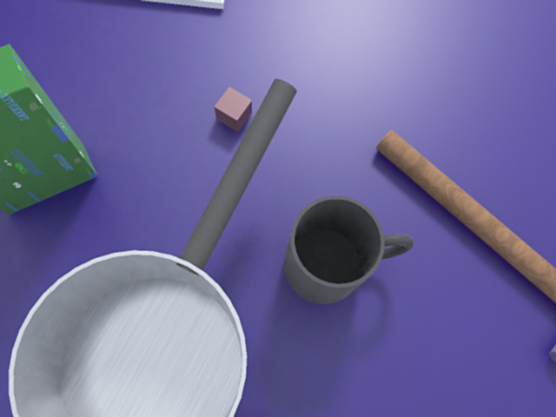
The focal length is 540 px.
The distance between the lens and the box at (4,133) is 16.3 inches.
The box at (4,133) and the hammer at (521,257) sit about 18.2 inches from each other.
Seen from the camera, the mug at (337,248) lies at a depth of 20.9 inches.
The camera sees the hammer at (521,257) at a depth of 20.3 inches.
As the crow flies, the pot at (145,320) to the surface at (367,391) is 8.4 inches.
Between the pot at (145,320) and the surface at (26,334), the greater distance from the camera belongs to the pot at (145,320).
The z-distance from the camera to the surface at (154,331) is 19.8 inches.
